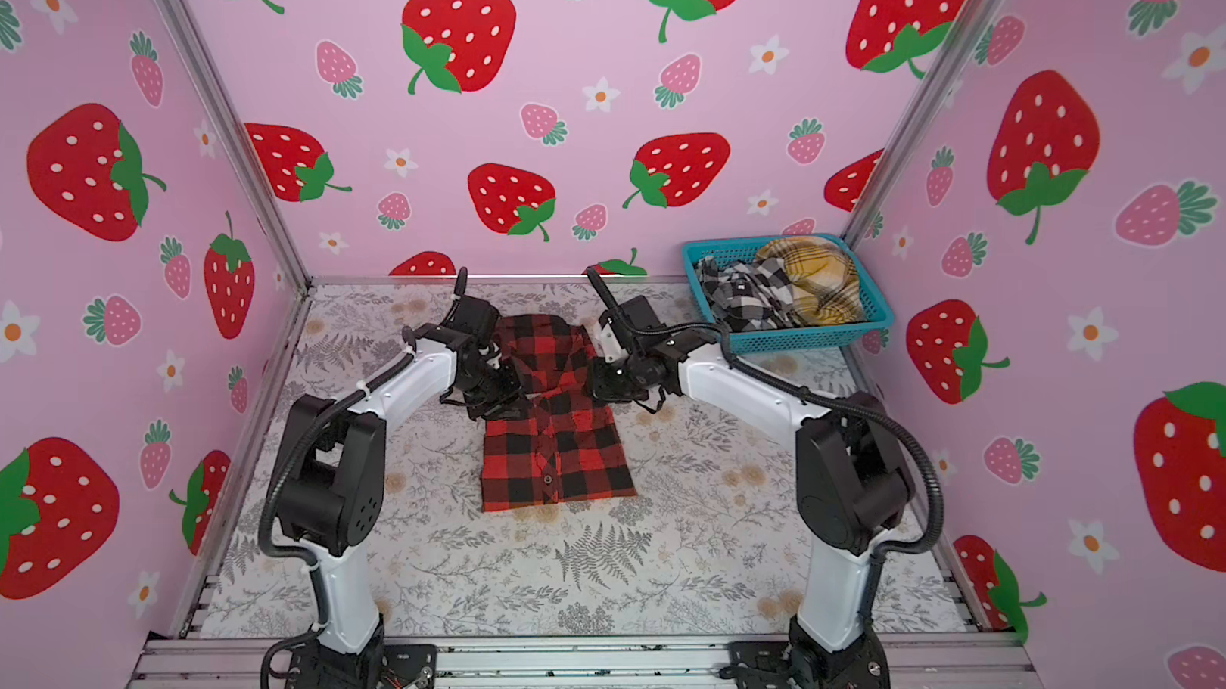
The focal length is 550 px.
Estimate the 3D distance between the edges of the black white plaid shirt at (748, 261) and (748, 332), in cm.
17.9
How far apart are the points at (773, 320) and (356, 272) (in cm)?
89.8
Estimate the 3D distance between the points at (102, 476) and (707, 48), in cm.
106.7
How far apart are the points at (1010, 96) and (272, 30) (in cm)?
109.3
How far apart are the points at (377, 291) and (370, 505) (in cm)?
75.5
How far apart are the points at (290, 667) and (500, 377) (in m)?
0.490
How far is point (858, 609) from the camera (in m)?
0.602
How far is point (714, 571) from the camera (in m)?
0.843
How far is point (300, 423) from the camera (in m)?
0.516
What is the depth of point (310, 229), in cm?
115.8
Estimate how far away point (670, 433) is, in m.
0.996
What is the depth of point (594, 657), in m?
0.776
